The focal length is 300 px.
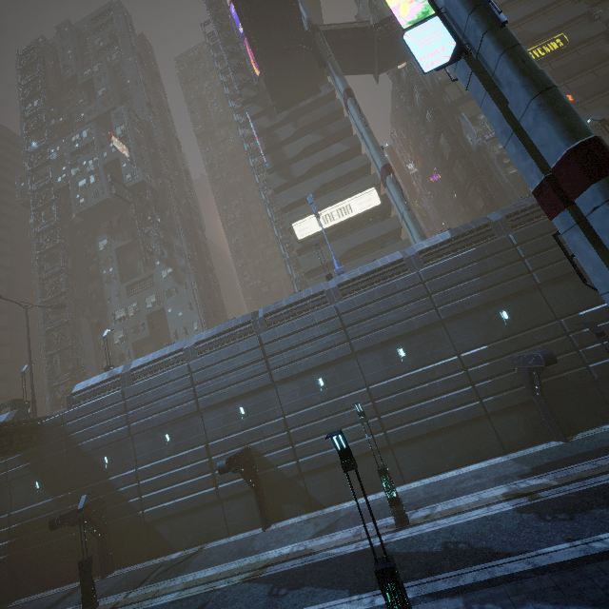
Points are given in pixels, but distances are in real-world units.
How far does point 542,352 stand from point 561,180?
9.84 m

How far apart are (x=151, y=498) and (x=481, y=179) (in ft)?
139

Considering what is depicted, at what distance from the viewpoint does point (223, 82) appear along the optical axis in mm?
49406

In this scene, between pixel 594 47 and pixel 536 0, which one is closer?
pixel 594 47

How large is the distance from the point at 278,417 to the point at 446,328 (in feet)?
41.7

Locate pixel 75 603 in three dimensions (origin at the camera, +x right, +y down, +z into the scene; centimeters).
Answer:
(-1360, 1778, 1809)

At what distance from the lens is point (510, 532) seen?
35.4ft

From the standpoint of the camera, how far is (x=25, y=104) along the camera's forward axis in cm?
5456

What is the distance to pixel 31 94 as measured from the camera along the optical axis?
54.2m

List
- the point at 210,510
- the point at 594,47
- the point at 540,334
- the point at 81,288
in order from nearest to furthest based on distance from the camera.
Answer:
the point at 540,334 → the point at 210,510 → the point at 594,47 → the point at 81,288

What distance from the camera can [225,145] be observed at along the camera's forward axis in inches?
3017

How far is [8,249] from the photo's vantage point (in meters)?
58.2

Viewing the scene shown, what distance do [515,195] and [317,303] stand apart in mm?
24045

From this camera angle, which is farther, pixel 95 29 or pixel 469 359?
pixel 95 29

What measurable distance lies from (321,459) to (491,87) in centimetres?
2013

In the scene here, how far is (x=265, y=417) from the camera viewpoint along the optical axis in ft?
69.2

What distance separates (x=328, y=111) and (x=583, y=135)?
122ft

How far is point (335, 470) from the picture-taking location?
19.4 metres

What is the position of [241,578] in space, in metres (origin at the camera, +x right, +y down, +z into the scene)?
(-2.96, 12.80, 14.24)

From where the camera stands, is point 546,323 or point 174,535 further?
point 174,535

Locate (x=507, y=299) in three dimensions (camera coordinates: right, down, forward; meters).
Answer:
(12.72, -0.33, 19.06)

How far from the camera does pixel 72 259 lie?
149 ft

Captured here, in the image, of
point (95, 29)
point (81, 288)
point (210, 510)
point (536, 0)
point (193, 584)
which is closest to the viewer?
point (193, 584)
